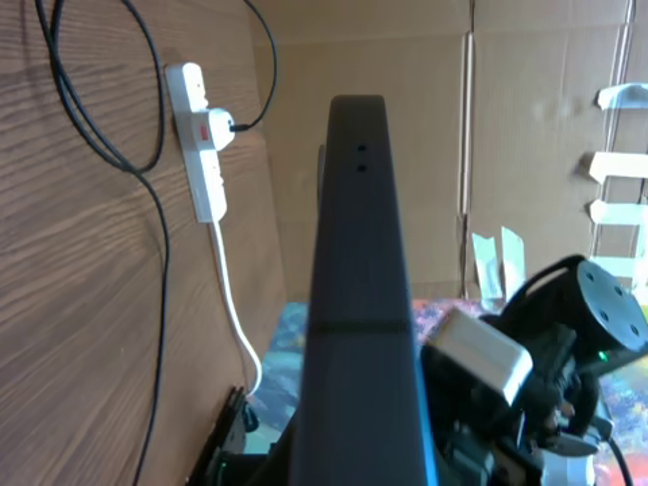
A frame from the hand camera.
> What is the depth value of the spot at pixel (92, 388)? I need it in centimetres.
roughly 40.1 centimetres
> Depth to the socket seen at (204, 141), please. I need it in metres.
roughly 0.569 metres
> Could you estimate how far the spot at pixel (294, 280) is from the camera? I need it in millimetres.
roughly 1092 millimetres
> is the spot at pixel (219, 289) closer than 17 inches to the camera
no
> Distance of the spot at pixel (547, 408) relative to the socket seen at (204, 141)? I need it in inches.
roughly 19.9 inches
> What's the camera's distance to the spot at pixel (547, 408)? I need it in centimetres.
roughly 17.1 centimetres
